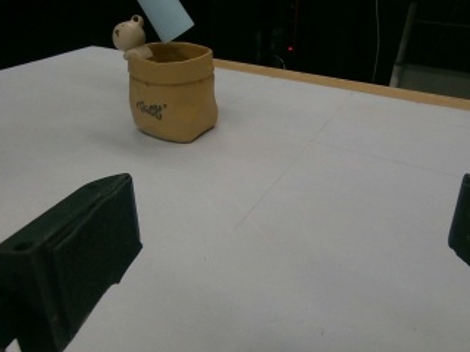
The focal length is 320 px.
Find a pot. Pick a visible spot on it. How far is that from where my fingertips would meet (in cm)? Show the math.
Where the fingertips would meet: pixel (292, 194), depth ≈ 11.2 cm
Pot: pixel (172, 91), depth ≈ 27.5 cm
Forward = object depth - fingertip depth = 27.5 - 11.2 = 16.3 cm
Right of the fingertips ≈ -9.0 cm
Down from the fingertips ≈ -7.9 cm
Total distance = sqrt(forward^2 + right^2 + down^2) = sqrt(16.3^2 + (-9.0)^2 + (-7.9)^2) = 20.2 cm
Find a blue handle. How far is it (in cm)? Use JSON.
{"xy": [165, 18], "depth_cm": 26.1}
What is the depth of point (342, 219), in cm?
21.8
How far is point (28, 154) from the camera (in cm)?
28.8
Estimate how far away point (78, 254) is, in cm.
6.1
